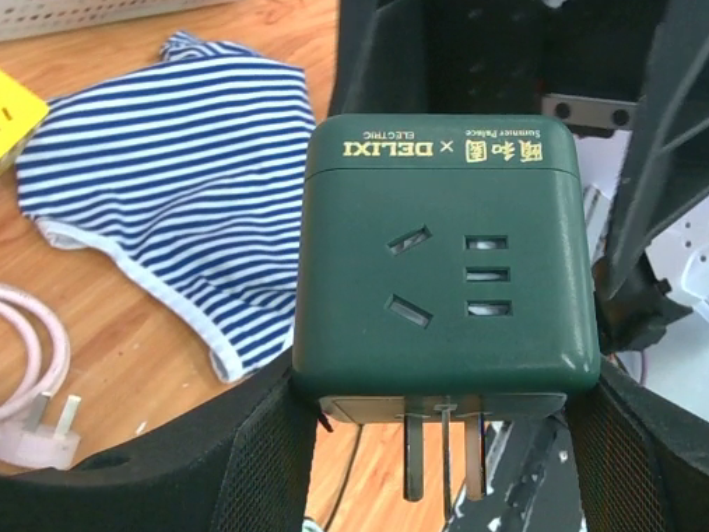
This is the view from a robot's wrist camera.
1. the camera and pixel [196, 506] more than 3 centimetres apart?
Yep.
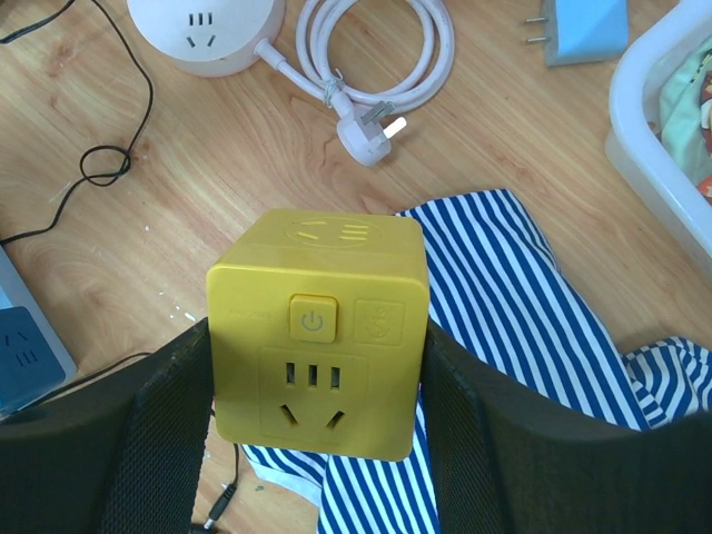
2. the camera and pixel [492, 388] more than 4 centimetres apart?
Yep.
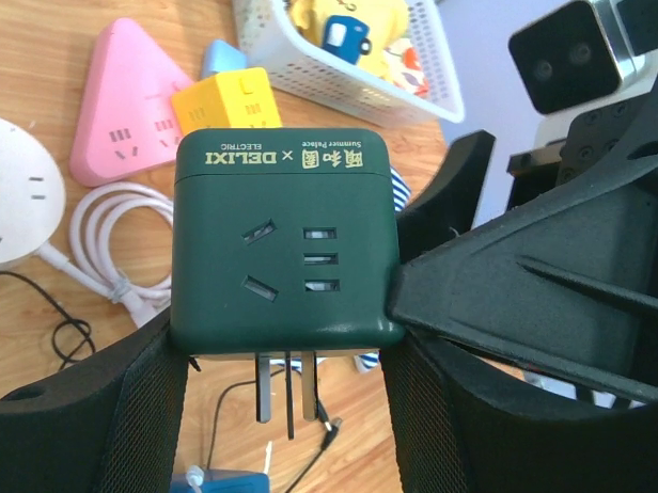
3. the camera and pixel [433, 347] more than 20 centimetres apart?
Nope.
